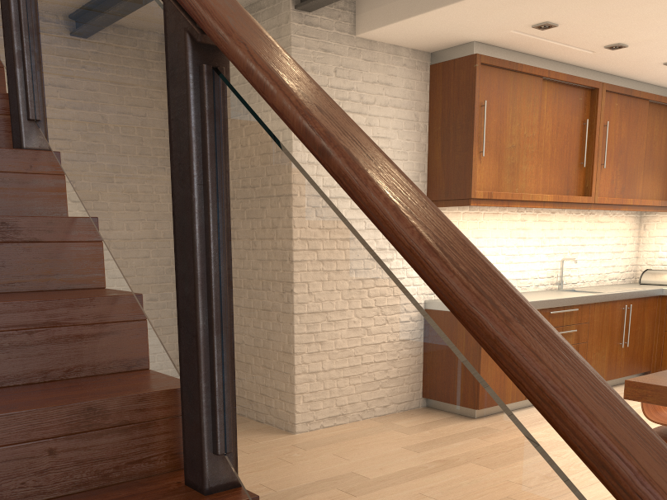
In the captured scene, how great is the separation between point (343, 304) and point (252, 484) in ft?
1.49

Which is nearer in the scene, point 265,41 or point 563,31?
point 265,41

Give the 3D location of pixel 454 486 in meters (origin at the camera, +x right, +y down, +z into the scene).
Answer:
(0.16, 0.31, 0.93)

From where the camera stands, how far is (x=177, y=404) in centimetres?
155

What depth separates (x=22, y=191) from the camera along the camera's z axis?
2.08 metres

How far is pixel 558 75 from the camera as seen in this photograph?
245 inches

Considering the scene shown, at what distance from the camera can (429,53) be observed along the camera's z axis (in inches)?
233

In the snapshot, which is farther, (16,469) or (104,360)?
(104,360)

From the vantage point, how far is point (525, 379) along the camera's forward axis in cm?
79

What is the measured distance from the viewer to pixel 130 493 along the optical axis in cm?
140

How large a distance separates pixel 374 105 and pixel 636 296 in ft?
10.7

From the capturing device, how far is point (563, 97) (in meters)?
6.40

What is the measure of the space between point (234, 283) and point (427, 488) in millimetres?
562

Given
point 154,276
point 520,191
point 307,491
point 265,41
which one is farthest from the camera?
point 520,191

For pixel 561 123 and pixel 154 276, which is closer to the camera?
pixel 154 276

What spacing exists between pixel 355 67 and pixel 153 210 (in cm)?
406

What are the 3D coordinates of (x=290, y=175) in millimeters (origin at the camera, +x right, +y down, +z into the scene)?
(-69, -117, 1204)

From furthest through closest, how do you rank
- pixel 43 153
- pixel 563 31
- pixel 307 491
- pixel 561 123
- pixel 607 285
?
1. pixel 607 285
2. pixel 561 123
3. pixel 563 31
4. pixel 43 153
5. pixel 307 491

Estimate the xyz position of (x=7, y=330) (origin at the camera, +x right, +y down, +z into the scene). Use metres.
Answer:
(-0.72, 0.17, 1.57)

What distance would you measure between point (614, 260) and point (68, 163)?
688cm

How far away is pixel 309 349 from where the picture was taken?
1.18m

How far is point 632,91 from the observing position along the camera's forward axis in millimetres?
6942

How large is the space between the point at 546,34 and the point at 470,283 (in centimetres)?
498
